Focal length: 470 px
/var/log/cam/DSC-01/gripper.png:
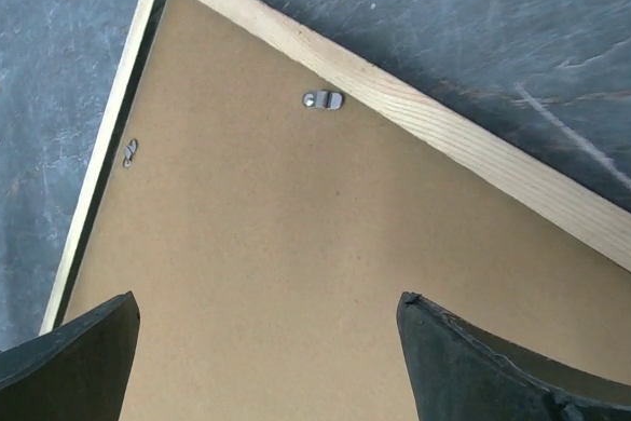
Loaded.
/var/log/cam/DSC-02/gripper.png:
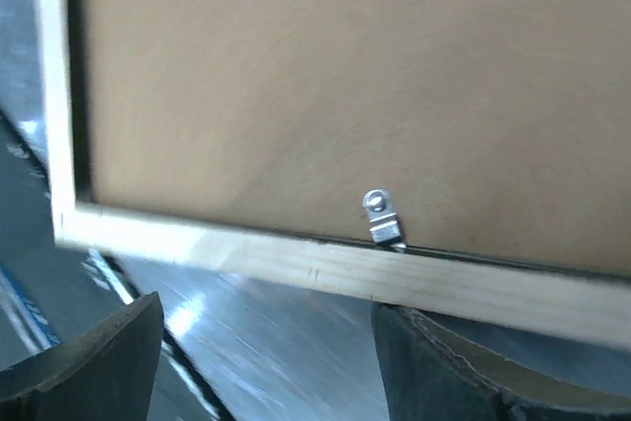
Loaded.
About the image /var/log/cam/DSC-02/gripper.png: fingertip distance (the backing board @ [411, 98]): 8 cm
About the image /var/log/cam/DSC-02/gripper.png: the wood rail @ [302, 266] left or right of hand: right
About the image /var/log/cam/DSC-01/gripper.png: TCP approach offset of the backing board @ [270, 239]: 9 cm
